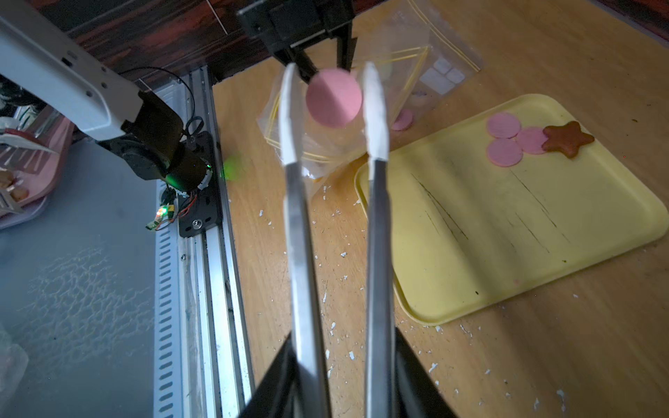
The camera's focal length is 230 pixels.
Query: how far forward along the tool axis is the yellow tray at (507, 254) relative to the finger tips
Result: 6.4 in
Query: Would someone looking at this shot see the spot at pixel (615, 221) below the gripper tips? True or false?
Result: False
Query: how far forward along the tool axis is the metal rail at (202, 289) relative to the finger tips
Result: 7.5 in
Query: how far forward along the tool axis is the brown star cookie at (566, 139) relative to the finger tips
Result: 9.8 in
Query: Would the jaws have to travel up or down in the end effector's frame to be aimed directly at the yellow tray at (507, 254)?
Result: Down
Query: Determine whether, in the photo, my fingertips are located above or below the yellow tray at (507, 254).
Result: Below
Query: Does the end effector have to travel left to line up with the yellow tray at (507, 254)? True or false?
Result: False
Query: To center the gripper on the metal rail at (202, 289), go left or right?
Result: Left
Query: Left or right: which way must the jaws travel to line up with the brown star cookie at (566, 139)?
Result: Right
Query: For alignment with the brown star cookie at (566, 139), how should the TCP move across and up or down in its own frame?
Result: Right 11.6 in and up 1.0 in
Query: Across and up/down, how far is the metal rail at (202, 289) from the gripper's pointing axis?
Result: Left 7.9 in and down 6.5 in
